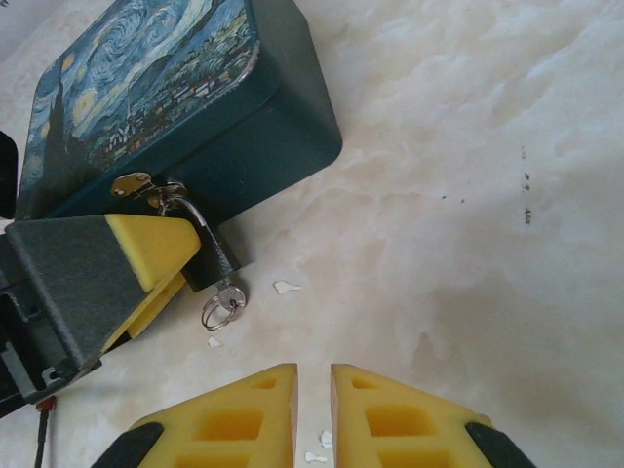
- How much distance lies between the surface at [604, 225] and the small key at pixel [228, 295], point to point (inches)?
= 6.7
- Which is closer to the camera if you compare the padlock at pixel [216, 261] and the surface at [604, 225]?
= surface at [604, 225]
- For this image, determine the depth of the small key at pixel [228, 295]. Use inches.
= 8.3
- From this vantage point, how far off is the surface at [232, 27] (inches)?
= 6.0
